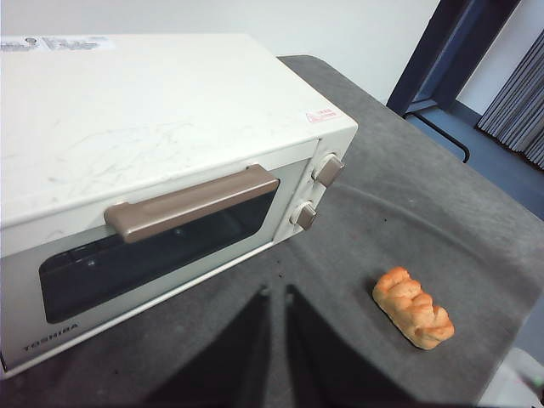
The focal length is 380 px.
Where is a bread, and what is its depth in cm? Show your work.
Pixel: (412, 308)
Opposite edges: (396, 326), (429, 294)
Apparent span = sqrt((429 - 396)^2 + (326 - 294)^2) = 46 px
Real span: about 5.7 cm
Depth = focal length * real span / apparent span = 380 * 5.7 / 46 = 47.1 cm
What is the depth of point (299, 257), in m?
0.539
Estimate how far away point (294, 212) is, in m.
0.476
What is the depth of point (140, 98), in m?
0.325
